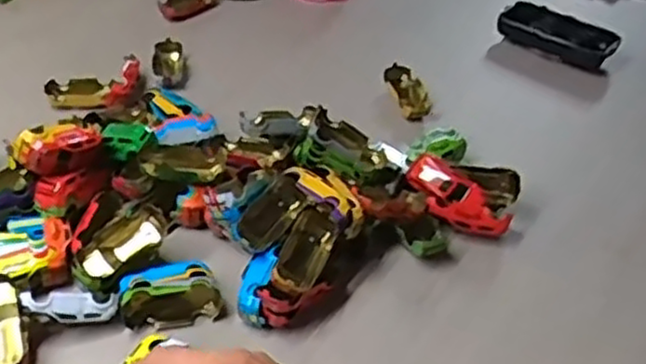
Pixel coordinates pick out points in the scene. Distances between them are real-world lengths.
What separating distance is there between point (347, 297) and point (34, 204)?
234 millimetres

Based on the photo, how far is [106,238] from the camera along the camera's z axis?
493mm

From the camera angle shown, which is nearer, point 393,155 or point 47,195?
point 47,195

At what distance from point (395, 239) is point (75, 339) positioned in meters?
0.239

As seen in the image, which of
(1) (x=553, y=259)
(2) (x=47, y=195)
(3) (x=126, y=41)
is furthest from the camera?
(3) (x=126, y=41)

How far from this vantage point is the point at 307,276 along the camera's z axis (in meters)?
0.491

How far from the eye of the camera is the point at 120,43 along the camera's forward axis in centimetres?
69.6

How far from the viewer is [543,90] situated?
27.80 inches

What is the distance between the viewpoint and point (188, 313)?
48.2 cm

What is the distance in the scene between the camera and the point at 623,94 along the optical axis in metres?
0.704

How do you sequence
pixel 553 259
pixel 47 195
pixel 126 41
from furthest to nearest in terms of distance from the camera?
pixel 126 41, pixel 553 259, pixel 47 195

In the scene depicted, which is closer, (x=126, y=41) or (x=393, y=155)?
(x=393, y=155)

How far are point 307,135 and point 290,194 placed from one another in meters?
0.069

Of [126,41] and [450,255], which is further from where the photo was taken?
[126,41]

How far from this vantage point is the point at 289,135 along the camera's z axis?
59.3 cm

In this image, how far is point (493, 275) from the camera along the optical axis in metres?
0.554

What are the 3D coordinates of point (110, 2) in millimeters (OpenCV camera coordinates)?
(-222, -185, 757)

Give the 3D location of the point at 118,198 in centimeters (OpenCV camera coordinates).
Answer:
(-15.7, 1.3, 54.7)

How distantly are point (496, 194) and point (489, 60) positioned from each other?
0.703ft

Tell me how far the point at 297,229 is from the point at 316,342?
0.258ft

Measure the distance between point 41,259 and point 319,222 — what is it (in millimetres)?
194

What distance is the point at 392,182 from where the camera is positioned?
565mm

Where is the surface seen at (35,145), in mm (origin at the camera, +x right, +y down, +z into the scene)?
(-202, -26, 497)
